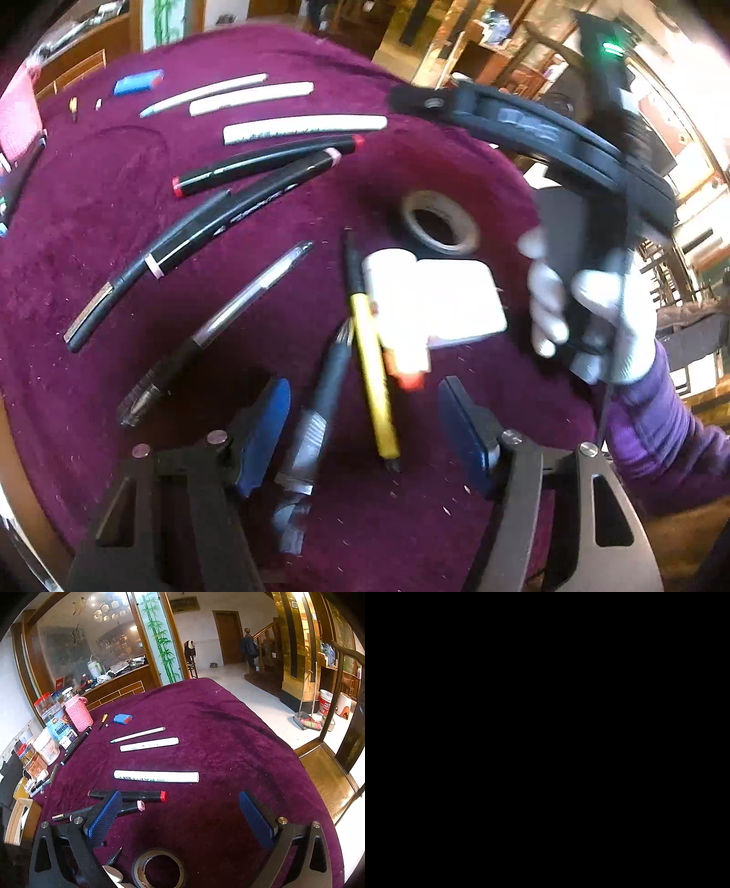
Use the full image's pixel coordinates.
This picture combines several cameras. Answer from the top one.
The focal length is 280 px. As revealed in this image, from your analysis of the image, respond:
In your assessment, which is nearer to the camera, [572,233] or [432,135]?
[572,233]

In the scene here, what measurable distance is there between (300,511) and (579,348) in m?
0.186

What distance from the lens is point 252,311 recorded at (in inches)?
5.47

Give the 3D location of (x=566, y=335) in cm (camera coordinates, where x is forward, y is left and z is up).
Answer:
(14.2, -12.7, -1.8)

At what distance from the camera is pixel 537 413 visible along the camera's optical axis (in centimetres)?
16.2

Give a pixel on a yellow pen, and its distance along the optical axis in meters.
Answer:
[372, 364], 0.136 meters

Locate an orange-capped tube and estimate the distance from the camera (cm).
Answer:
(405, 360), 13.3 cm

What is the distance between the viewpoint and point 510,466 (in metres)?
0.060

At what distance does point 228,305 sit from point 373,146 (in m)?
0.182

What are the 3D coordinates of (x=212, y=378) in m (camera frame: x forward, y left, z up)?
(0.120, 0.074, -0.035)

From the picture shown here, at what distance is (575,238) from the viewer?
0.119 metres

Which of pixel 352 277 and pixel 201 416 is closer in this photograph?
pixel 201 416

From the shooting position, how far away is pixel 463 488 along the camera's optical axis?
0.130 meters

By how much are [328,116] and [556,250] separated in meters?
0.205

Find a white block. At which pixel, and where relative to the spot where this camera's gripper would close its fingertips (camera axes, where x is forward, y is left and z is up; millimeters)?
[443,297], offset (16, -43, 40)

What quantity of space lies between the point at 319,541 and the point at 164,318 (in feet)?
0.458

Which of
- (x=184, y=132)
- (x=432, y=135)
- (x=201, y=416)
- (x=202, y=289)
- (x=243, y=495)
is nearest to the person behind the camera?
(x=243, y=495)

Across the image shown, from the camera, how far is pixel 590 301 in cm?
11.6

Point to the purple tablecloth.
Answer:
(114,192)

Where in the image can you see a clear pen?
[228,318]

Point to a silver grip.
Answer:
(319, 406)

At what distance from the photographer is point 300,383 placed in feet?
0.435

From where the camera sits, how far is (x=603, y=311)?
11.1cm
